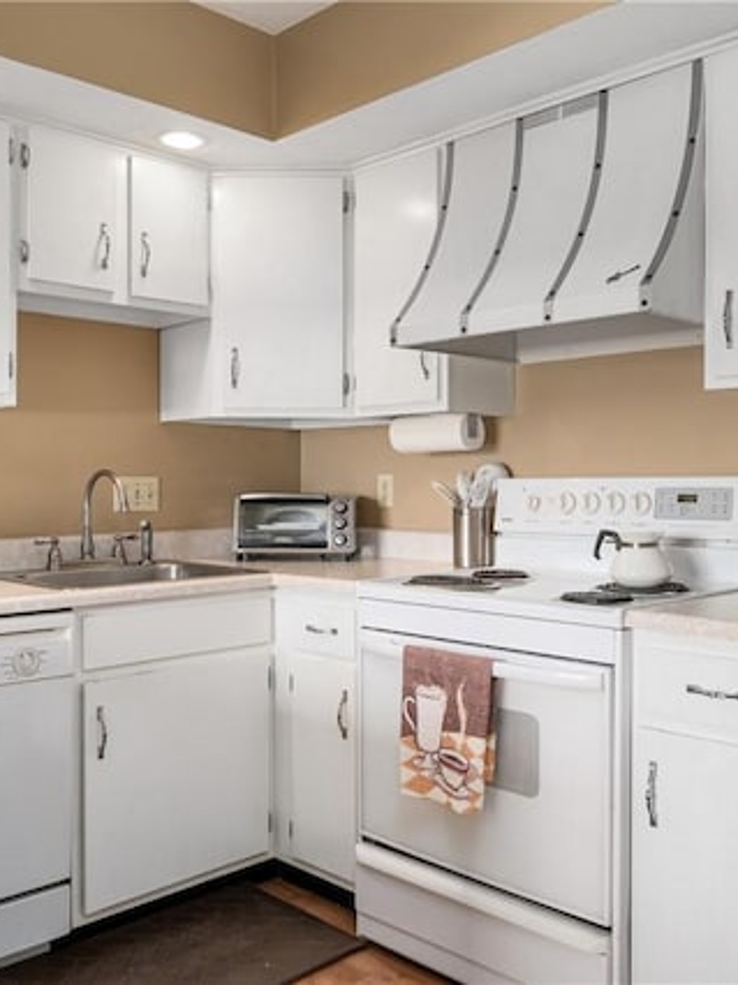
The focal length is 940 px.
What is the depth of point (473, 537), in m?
2.945
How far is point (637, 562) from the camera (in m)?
2.340
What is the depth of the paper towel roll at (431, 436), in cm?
301.6
